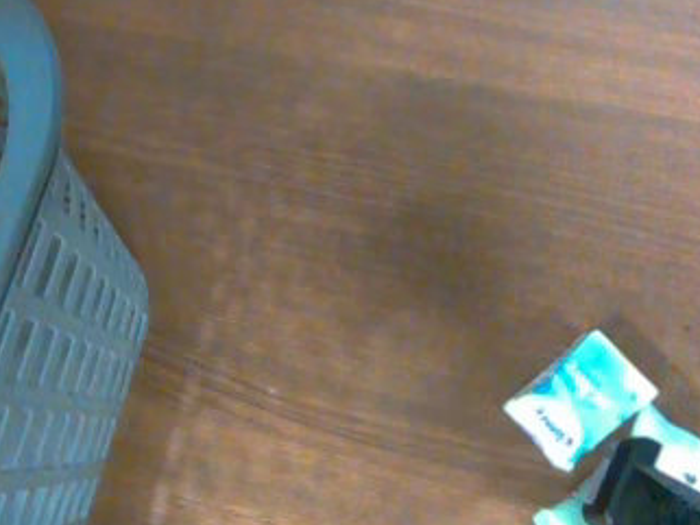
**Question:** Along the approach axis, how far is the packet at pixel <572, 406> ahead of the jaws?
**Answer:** About 26.8 centimeters

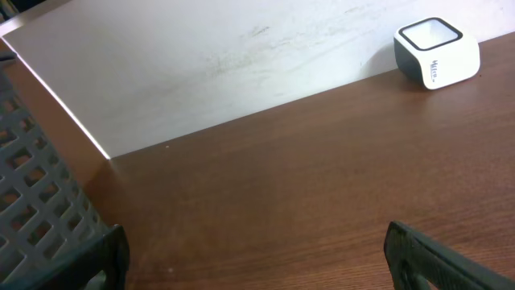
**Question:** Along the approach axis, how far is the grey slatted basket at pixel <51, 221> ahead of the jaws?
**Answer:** About 14.0 centimeters

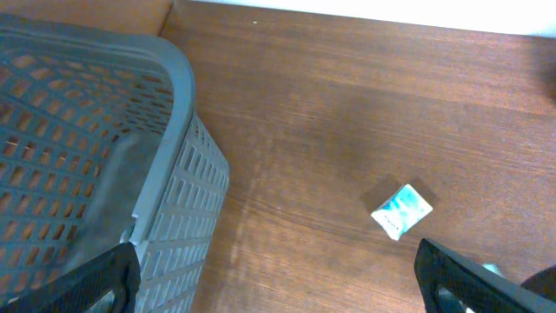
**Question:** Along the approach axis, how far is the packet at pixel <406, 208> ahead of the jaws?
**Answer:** About 27.4 centimeters

